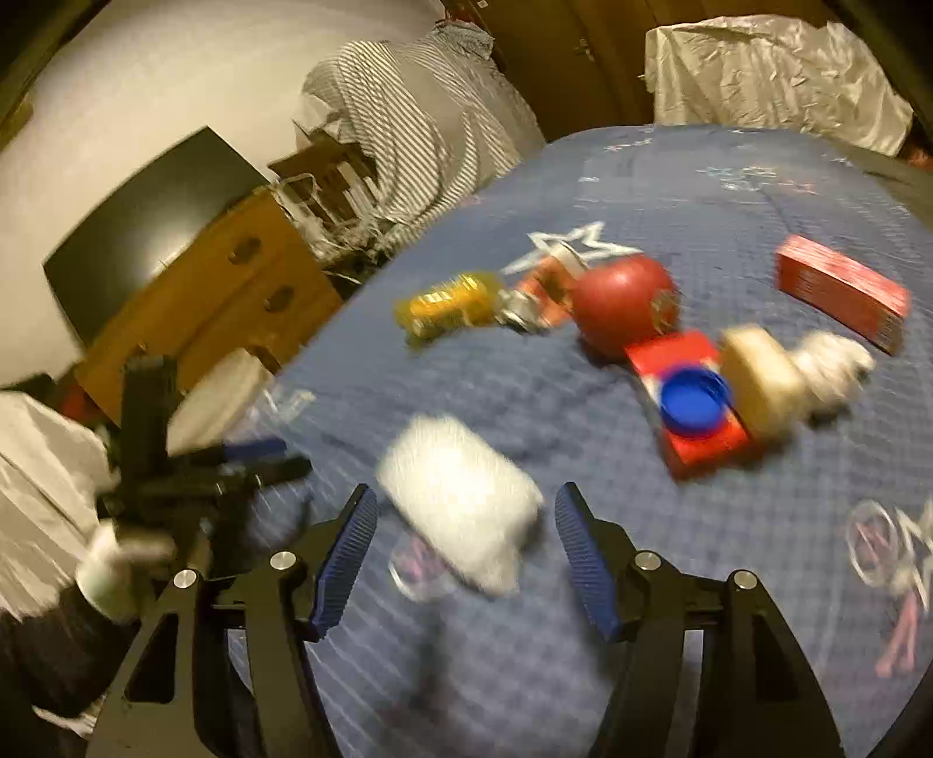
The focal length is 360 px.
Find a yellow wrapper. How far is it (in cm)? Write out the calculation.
Pixel: (446, 304)
Edge pixels: (397, 324), (505, 291)
Span in pixels = √((505 - 397)² + (324 - 291)²) = 113 px
True span ≈ 10.8 cm
Distance = focal length × true span / span in pixels = 360 × 10.8 / 113 = 34.4 cm
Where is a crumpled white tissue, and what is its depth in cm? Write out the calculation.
Pixel: (461, 502)
Edge pixels: (430, 545), (502, 454)
Span in pixels = √((502 - 430)² + (545 - 454)²) = 116 px
True span ≈ 5.8 cm
Distance = focal length × true span / span in pixels = 360 × 5.8 / 116 = 18.0 cm
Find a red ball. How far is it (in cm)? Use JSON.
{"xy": [621, 304], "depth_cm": 20.7}
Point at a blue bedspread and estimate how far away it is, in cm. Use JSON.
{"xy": [525, 671], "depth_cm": 12.5}
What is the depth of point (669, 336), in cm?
21.2
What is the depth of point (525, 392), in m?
0.249
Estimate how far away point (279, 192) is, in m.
1.064
